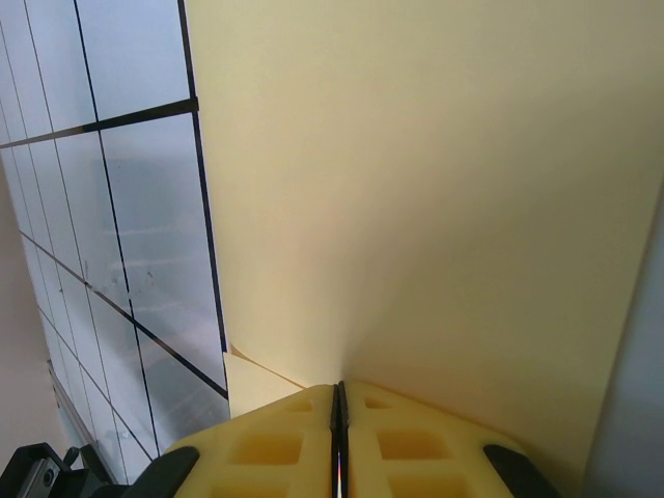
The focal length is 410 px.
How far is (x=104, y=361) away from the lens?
0.30 m

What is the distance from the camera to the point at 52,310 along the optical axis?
17.45 inches

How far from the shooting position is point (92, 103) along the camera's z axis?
19.0cm

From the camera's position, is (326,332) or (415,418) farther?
(326,332)

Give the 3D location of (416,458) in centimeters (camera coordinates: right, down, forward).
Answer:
(1.5, 3.6, 7.1)

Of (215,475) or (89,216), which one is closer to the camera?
(215,475)

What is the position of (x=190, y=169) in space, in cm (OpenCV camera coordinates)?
(-4.6, -2.7, 13.2)

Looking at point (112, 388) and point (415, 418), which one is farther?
point (112, 388)

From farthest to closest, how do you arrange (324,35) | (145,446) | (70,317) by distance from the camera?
(70,317) → (145,446) → (324,35)

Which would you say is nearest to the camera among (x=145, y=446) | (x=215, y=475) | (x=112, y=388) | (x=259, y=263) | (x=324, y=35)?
(x=215, y=475)

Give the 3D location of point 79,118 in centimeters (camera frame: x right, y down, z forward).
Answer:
(-13.1, -7.0, 21.1)

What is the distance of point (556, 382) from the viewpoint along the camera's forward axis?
0.06m

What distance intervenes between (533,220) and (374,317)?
0.126 feet

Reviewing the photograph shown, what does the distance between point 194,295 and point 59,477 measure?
100 mm

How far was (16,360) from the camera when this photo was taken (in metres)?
0.56

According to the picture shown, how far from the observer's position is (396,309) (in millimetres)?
81

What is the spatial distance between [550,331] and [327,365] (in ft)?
0.18

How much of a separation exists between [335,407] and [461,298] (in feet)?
0.11

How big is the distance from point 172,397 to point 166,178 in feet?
0.36

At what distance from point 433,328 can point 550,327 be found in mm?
21

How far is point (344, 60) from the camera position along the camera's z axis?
0.252 feet

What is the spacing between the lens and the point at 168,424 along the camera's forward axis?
0.21 metres

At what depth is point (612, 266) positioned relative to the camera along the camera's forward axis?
53 millimetres
